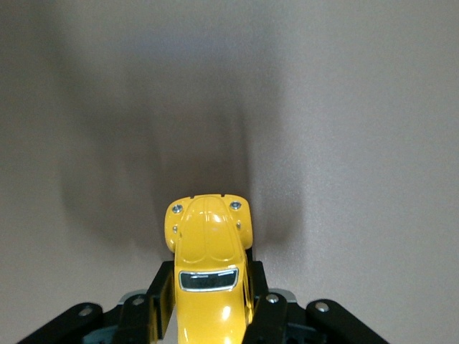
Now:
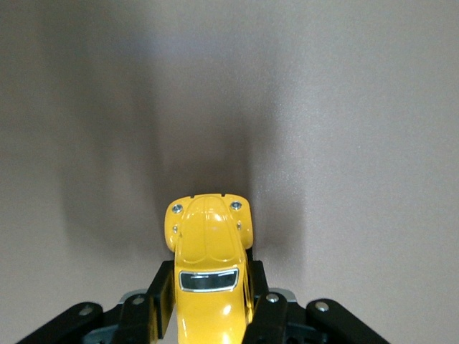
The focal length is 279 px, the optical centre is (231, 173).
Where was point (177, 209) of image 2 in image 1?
moved
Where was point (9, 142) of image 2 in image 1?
out of view
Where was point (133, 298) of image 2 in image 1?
on the gripper
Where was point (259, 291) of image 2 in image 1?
on the gripper
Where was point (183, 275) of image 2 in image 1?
moved
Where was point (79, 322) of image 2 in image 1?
on the gripper
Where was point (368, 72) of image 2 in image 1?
out of view
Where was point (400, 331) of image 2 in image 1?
out of view
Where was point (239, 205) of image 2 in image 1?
moved
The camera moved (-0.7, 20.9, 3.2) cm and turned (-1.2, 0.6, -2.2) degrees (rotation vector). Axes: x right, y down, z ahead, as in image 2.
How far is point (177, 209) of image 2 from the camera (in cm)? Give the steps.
Same point in image 1: it moved, so can't triangulate
Estimated depth ≈ 14.8 cm
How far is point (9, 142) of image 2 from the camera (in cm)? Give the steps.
Same point in image 1: out of view, so can't triangulate
Estimated depth ≈ 15.6 cm
